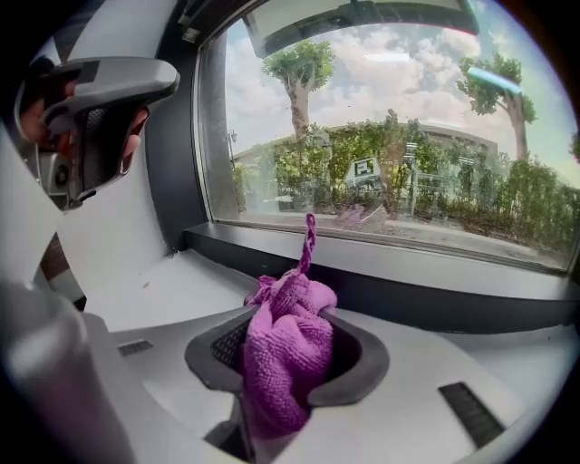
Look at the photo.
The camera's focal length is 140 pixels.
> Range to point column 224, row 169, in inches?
11.0
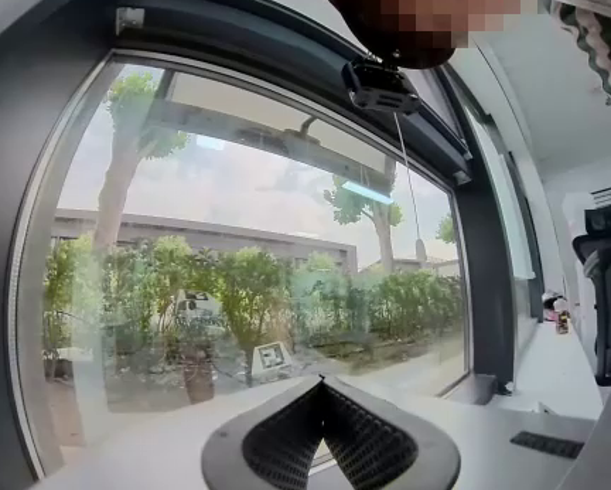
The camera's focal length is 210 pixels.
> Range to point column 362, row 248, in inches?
13.7
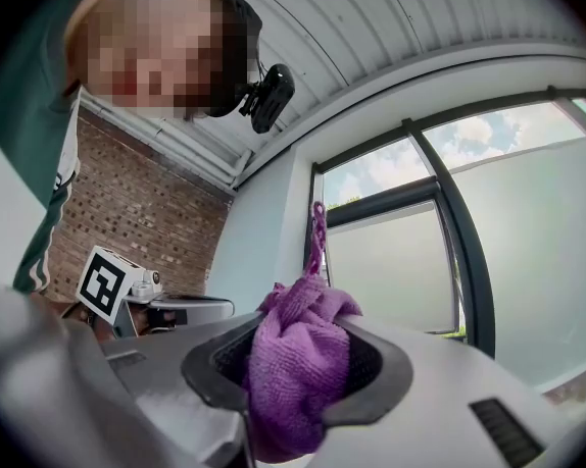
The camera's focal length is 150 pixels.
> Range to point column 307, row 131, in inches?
48.2
